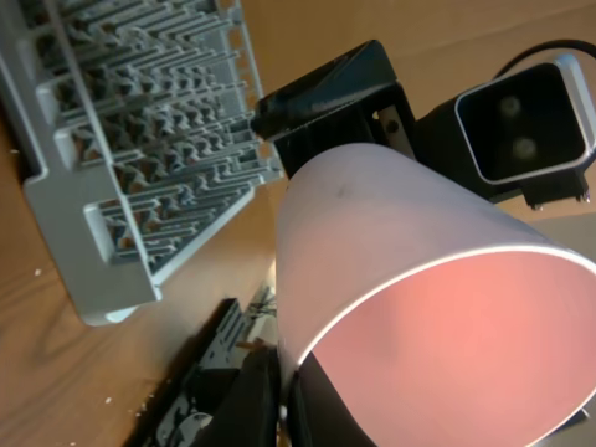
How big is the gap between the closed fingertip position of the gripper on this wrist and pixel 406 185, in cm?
5.4

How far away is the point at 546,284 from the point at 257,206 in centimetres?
85.9

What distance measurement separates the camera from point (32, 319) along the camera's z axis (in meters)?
0.361

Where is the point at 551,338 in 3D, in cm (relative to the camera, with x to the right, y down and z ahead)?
(6.6, 3.0, 10.7)

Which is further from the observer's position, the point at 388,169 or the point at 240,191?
the point at 240,191

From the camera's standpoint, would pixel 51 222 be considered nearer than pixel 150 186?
Yes

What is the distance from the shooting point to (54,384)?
1.224ft

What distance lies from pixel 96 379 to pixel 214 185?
14.41 inches

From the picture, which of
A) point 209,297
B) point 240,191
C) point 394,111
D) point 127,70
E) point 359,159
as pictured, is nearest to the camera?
point 359,159

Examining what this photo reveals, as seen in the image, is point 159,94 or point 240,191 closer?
point 159,94

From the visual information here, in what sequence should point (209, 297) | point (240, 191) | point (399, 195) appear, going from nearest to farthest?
point (399, 195) < point (209, 297) < point (240, 191)

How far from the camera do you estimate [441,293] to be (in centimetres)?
13.2

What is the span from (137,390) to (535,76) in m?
0.504

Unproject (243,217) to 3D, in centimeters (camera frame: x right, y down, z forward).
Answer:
(-11.7, -1.2, 85.8)

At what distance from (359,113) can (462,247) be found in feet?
0.453

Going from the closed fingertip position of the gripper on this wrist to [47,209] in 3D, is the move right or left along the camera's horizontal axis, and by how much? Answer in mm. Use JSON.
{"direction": "left", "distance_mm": 234}

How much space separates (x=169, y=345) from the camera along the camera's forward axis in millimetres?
551

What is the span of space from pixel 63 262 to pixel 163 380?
22.7 cm

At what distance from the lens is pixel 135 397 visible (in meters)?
0.476

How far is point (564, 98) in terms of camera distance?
159 millimetres

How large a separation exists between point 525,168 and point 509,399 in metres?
0.102

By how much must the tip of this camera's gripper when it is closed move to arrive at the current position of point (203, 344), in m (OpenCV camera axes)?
(-0.144, 0.156, 0.530)

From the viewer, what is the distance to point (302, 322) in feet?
0.268

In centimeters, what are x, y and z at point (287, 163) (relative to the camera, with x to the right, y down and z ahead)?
(-0.6, -3.1, 20.8)

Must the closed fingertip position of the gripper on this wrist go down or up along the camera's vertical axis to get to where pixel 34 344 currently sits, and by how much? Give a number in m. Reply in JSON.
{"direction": "down", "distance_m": 0.079}

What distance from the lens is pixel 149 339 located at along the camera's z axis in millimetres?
513

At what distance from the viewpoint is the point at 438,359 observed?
0.128 meters
